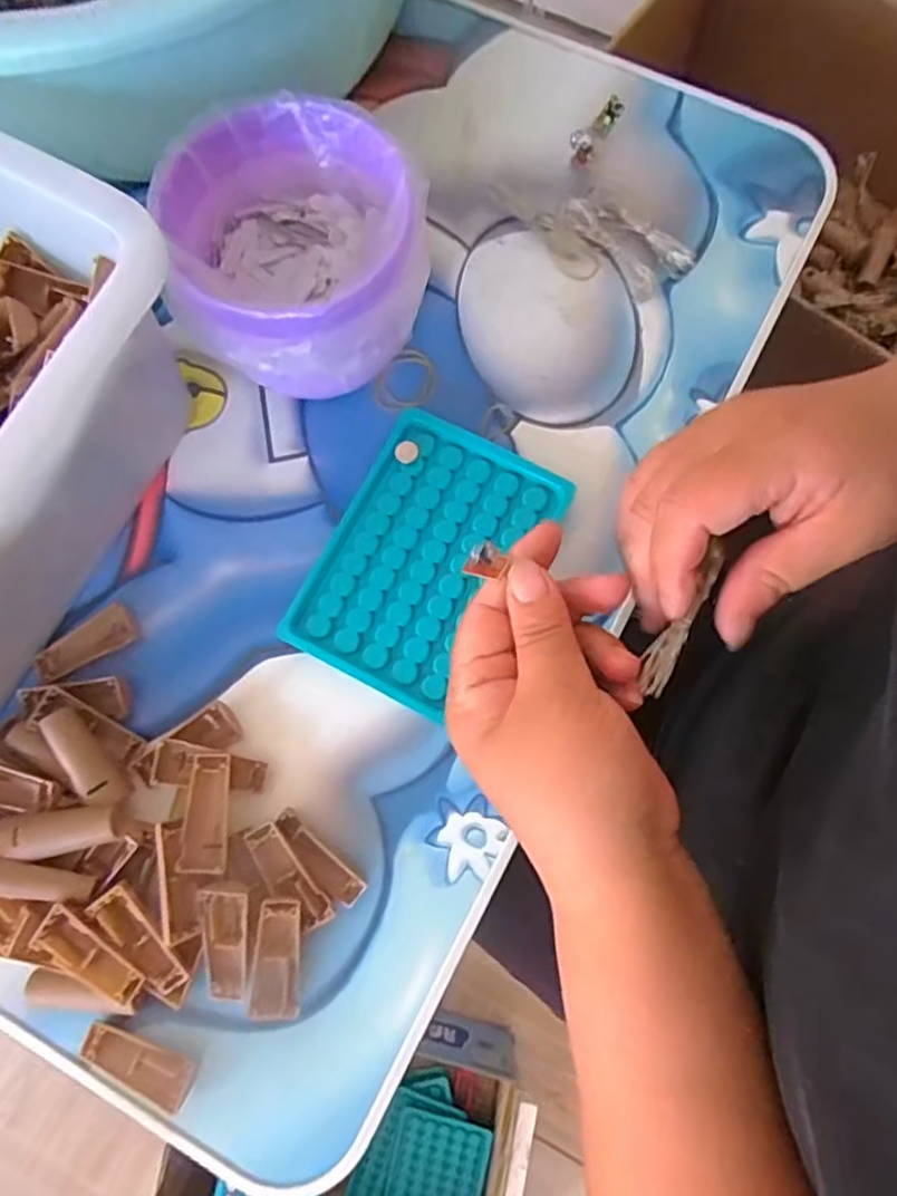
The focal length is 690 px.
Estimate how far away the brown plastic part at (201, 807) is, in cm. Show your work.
Opposite edges: (209, 754), (201, 875)
Actual size ≈ 5.4 cm
Size in the image = sqrt((209 - 201)^2 + (875 - 754)^2) = 121 px
Distance from the camera = focal length * actual size / size in the image = 690 * 5.4 / 121 = 30.8 cm
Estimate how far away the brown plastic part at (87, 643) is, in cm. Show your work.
Opposite edges: (37, 674), (134, 616)
Actual size ≈ 5.4 cm
Size in the image = sqrt((134 - 37)^2 + (674 - 616)^2) = 113 px
Distance from the camera = focal length * actual size / size in the image = 690 * 5.4 / 113 = 33.0 cm
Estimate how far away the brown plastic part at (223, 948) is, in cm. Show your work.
Opposite edges: (223, 879), (229, 1002)
Actual size ≈ 5.3 cm
Size in the image = sqrt((229 - 223)^2 + (1002 - 879)^2) = 123 px
Distance from the camera = focal length * actual size / size in the image = 690 * 5.3 / 123 = 29.7 cm
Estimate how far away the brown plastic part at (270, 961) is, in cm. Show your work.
Opposite edges: (278, 899), (272, 1021)
Actual size ≈ 5.2 cm
Size in the image = sqrt((278 - 272)^2 + (1021 - 899)^2) = 122 px
Distance from the camera = focal length * actual size / size in the image = 690 * 5.2 / 122 = 29.4 cm
